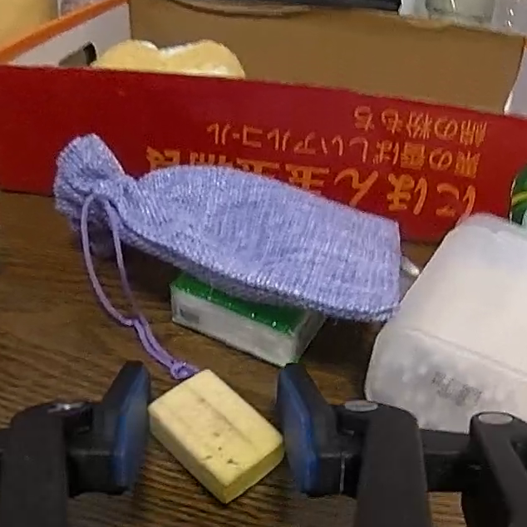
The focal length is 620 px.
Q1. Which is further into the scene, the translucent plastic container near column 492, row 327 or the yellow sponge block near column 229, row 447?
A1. the translucent plastic container

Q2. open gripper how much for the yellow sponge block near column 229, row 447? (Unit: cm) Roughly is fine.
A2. 2 cm

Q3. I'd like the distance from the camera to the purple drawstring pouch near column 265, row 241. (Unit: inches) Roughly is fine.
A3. 8 in

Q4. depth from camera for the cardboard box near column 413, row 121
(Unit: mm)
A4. 253 mm

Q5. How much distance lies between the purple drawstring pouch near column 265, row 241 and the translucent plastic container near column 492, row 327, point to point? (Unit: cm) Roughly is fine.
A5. 8 cm

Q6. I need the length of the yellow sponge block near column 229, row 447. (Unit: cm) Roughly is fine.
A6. 3 cm

